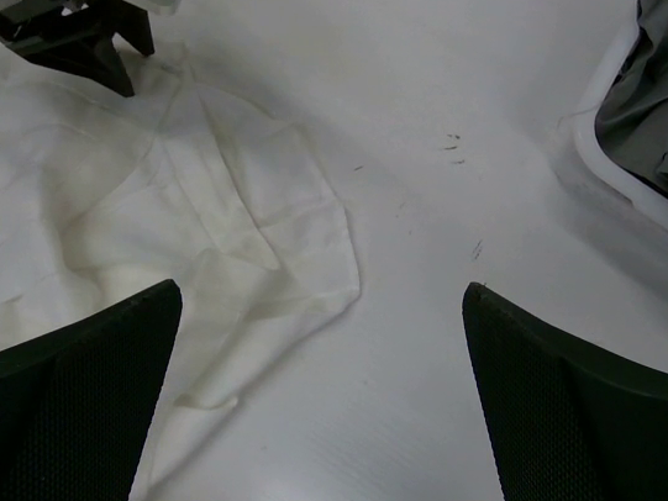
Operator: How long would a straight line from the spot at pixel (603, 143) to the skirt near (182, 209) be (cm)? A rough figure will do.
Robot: 31 centimetres.
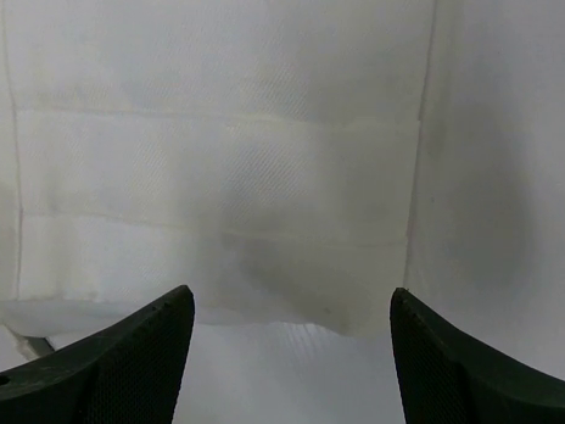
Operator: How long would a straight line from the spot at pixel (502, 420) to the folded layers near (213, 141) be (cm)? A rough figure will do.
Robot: 14 centimetres.
